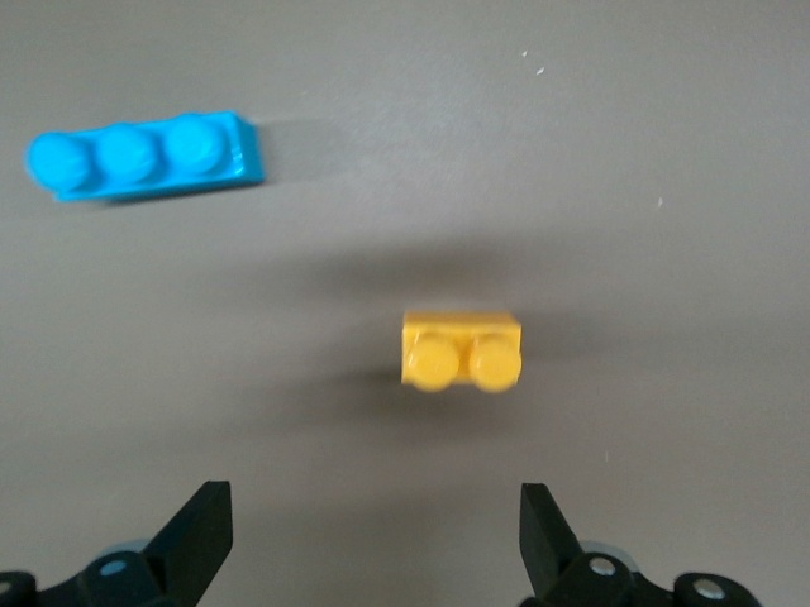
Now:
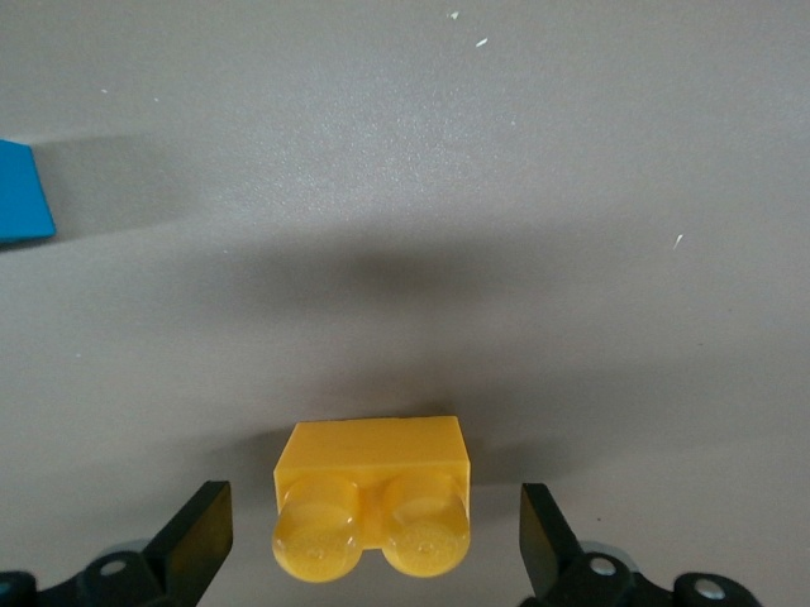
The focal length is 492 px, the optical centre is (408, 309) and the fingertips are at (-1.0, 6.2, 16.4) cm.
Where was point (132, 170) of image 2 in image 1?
[316, 141]
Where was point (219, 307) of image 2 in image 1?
[363, 232]
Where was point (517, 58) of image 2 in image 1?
[561, 83]
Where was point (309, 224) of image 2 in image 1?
[423, 181]
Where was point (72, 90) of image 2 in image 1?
[285, 91]
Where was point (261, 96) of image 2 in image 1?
[400, 99]
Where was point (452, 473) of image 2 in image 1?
[509, 332]
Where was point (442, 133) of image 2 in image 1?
[511, 128]
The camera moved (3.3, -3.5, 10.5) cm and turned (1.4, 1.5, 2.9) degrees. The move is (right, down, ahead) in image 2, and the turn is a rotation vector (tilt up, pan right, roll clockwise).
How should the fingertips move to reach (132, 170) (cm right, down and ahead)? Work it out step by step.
In image 1: (316, 141)
Lens distortion: small
With the camera's turn undone = (316, 141) rotated by (-1.4, -1.5, -2.9) degrees = (295, 159)
Shift in x = 295 - 132 = 163 px
Pixels from centre = 295 - 408 = -113 px
Depth = (focal length * move right - pixels from centre * move ahead) / shift = (492 * 3.3 - (-113) * 10.5) / 163 = (1623.6 - (-1186.5)) / 163 = 2810.1 / 163 = 17.2 cm
Right of the camera ≈ -9.8 cm
Down from the camera ≈ -4.9 cm
Offset = (right, down, depth) - fingertips = (-9.8, -4.9, 17.2) - (-1.0, 6.2, 16.4) = (-8.8, -11.1, 0.8) cm
Would the fingertips close on that exact spot? no
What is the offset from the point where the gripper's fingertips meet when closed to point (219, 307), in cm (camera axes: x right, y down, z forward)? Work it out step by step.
In image 1: (363, 232)
Lens distortion: small
With the camera's turn undone = (363, 232) rotated by (-1.4, -1.5, -2.9) degrees = (347, 247)
Shift in x = 347 - 219 = 128 px
Pixels from centre = 347 - 408 = -61 px
Depth = (focal length * move right - pixels from centre * move ahead) / shift = (492 * 3.3 - (-61) * 10.5) / 128 = (1623.6 - (-640.5)) / 128 = 2264.1 / 128 = 17.7 cm
Right of the camera = (x - centre x) * depth / focal length = (219 - 408) * 17.7 / 492 = -6.8 cm
Down from the camera = (y - centre y) * depth / focal length = (307 - 309) * 17.7 / 492 = -0.1 cm
Offset = (right, down, depth) - fingertips = (-6.8, -0.1, 17.7) - (-1.0, 6.2, 16.4) = (-5.8, -6.3, 1.3) cm
Would the fingertips close on that exact spot? no
